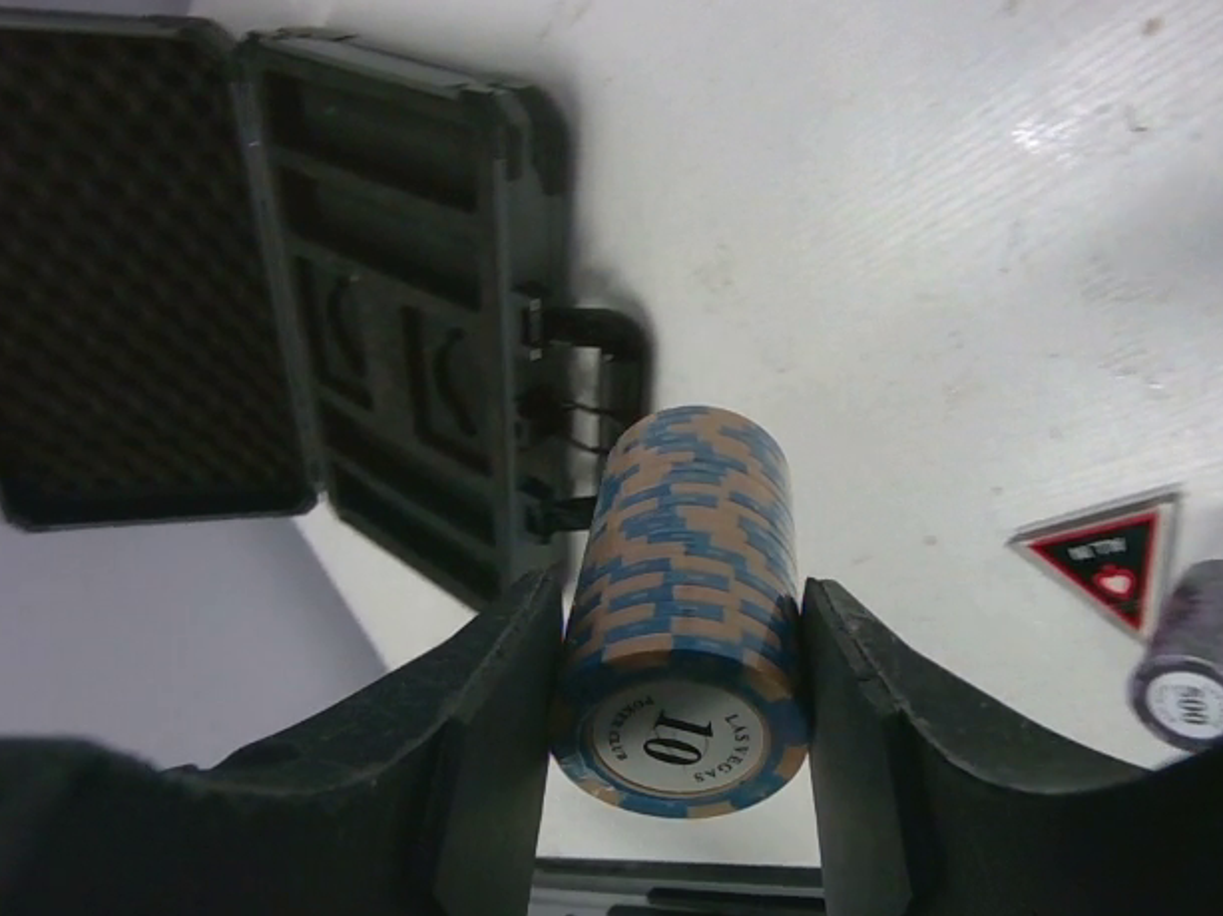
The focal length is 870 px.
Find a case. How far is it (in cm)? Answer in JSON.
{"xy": [226, 233], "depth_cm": 53.7}
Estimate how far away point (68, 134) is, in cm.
48.4
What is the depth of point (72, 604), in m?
0.735
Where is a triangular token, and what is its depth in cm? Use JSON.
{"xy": [1098, 548], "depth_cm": 34.9}
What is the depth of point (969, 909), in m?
0.061
